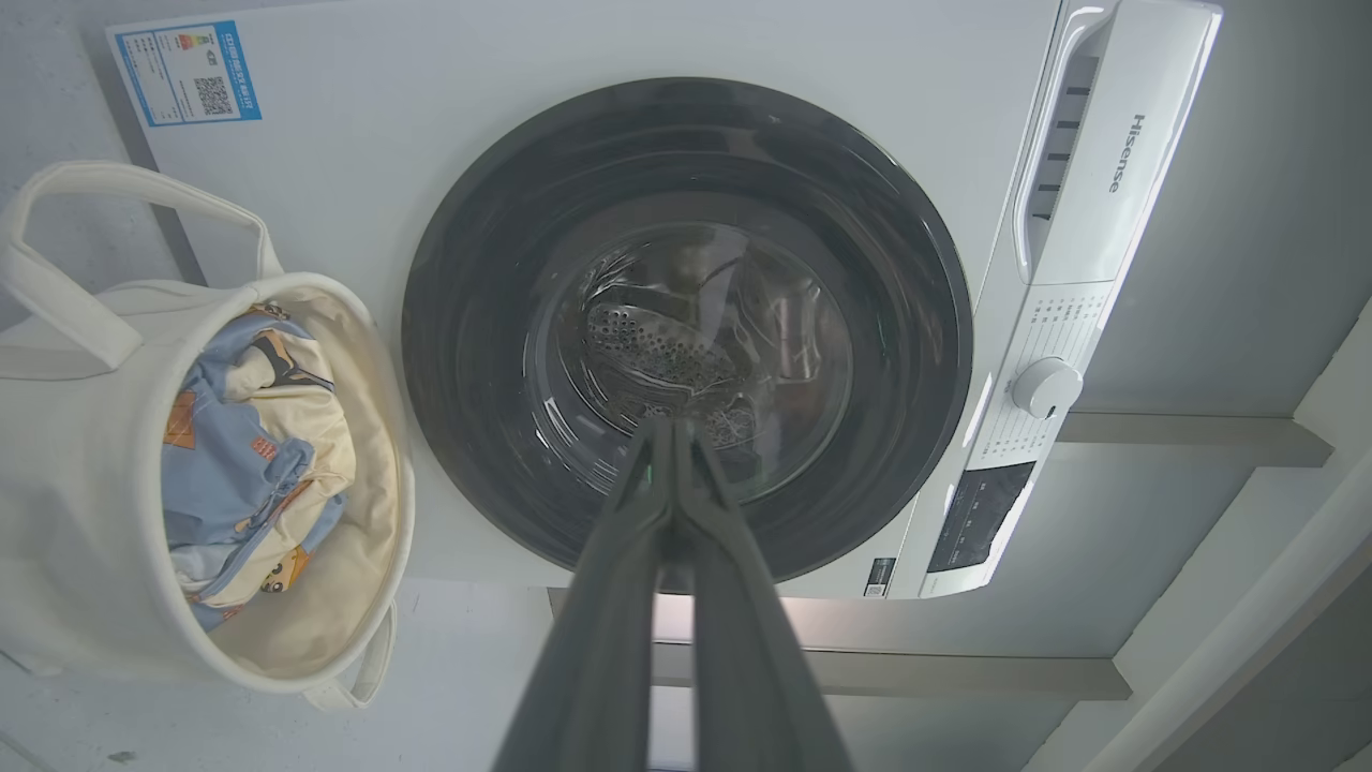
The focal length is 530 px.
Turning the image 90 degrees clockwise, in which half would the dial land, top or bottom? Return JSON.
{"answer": "bottom"}
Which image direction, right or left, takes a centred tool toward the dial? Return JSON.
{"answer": "right"}
